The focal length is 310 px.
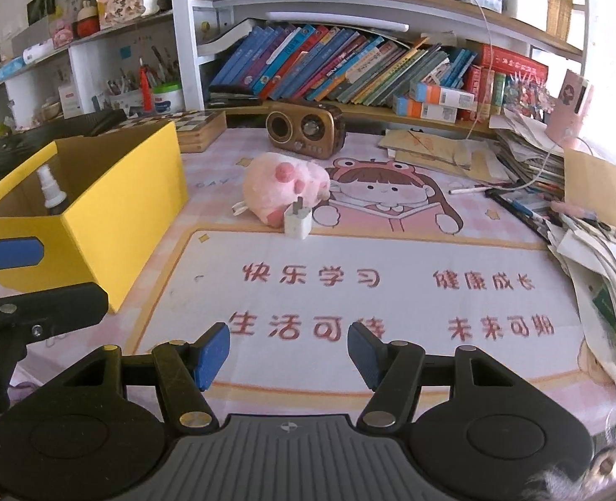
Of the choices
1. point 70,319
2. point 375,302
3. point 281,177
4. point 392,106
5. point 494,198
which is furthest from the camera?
point 392,106

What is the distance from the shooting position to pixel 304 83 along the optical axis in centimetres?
66.1

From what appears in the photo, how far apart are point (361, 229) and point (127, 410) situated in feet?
1.116

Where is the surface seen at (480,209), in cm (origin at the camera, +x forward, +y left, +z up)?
(41.8, -26.2, 6.2)

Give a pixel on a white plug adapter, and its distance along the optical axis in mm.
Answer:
(297,221), 339 mm

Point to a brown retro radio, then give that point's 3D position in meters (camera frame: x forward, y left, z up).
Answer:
(306,128), at (0.489, 0.001, 0.201)

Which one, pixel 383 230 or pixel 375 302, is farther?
pixel 383 230

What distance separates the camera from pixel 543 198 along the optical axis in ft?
1.398

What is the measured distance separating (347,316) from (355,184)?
243 millimetres

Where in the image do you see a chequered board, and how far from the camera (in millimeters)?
[198,127], 535 millimeters

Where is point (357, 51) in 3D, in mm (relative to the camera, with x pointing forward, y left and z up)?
(597, -119, 447)

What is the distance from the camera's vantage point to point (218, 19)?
27.55 inches

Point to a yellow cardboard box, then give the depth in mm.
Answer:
[131, 194], 277 mm

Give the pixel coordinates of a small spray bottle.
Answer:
(52, 188)

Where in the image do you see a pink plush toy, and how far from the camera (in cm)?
(284,188), 34.0 cm

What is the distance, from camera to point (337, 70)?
63.3cm

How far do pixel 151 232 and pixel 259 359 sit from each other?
19.7 centimetres

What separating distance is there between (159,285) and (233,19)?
825 mm

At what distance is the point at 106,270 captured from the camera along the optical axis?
0.799ft

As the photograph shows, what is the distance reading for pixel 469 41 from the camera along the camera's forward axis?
1.915 feet

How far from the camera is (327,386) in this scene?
0.221 m

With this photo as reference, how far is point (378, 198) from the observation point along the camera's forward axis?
42.8cm

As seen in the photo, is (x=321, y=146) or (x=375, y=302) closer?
(x=375, y=302)
